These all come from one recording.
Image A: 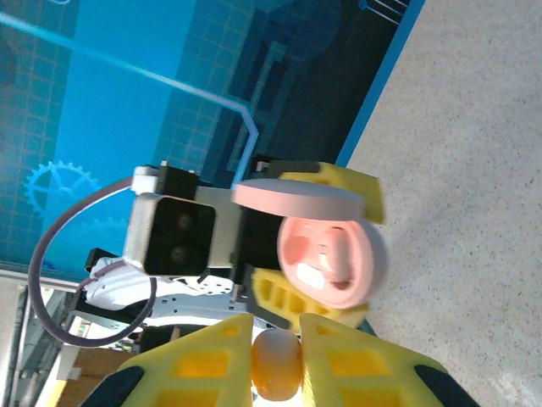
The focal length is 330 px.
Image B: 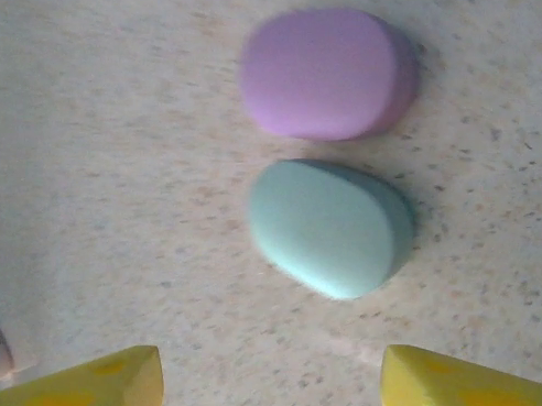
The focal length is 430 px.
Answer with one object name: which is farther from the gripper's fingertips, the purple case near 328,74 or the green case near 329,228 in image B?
the purple case
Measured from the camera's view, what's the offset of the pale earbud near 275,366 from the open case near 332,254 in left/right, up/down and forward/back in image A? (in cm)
left 2.3 centimetres; down 1.9 centimetres; back 5.2 centimetres
